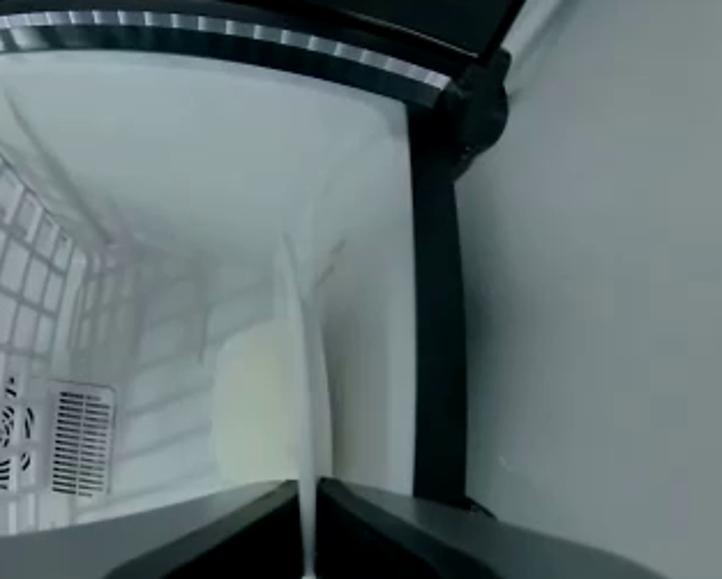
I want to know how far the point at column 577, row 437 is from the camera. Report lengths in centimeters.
About 10.2 cm from the camera.
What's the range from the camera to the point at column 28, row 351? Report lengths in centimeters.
Depth: 18.2 cm.
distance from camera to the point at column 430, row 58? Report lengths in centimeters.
The point at column 430, row 58 sits about 12.5 cm away.
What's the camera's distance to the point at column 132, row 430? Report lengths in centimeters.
Close to 23.9 cm.
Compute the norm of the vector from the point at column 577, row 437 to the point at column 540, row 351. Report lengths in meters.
Roughly 0.033 m.
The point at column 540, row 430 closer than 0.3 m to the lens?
yes
